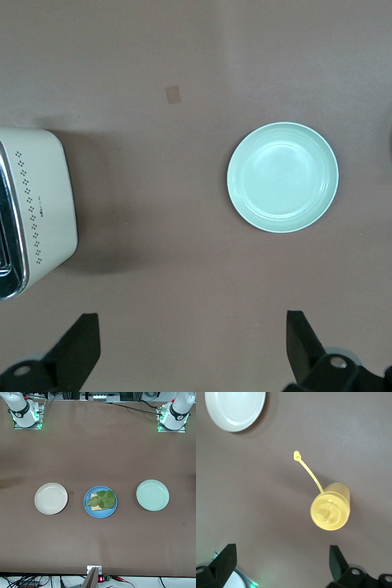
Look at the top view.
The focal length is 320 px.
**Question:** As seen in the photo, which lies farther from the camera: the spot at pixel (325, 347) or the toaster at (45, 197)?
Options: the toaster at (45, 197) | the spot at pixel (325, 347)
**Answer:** the spot at pixel (325, 347)

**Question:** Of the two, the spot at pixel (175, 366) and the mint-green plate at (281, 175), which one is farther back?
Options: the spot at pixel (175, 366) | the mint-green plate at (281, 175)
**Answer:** the spot at pixel (175, 366)

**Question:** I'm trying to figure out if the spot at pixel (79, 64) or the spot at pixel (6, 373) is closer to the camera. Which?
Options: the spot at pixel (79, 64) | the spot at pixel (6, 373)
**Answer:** the spot at pixel (6, 373)

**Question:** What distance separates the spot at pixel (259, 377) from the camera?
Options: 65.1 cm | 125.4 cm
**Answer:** 65.1 cm

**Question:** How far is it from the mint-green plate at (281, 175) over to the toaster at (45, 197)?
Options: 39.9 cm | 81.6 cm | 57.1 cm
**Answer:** 39.9 cm

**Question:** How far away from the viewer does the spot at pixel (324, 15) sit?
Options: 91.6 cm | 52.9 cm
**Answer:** 52.9 cm

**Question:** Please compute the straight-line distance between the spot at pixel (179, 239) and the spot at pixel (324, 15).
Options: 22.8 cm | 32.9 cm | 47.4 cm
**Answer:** 47.4 cm

